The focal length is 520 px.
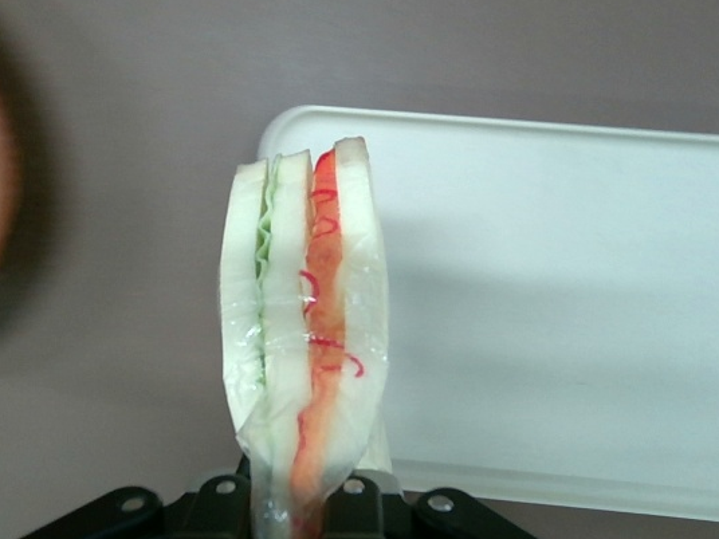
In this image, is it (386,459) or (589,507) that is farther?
(589,507)

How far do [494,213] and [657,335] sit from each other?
0.143 m

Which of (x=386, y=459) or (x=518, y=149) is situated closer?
(x=386, y=459)

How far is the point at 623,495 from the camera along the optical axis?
15.17 inches

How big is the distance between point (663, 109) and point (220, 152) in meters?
0.288

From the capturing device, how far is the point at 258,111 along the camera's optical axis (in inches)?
13.59

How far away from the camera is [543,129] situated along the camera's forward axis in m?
0.340

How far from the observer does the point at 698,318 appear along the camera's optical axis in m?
0.359

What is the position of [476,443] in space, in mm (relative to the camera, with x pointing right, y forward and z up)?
(86, 382, -128)

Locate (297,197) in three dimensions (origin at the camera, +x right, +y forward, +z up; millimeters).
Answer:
(-19, 156, 21)

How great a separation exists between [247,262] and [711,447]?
1.272 feet

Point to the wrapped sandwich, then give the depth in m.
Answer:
(306,339), 0.132 m

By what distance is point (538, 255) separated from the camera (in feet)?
1.165

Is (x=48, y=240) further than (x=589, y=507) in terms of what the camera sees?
No

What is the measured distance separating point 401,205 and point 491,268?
0.075 m

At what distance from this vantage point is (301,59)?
1.111ft

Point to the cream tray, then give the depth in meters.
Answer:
(582, 326), 0.363 meters

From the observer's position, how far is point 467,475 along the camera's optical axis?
0.387 metres

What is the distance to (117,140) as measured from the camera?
0.350 metres
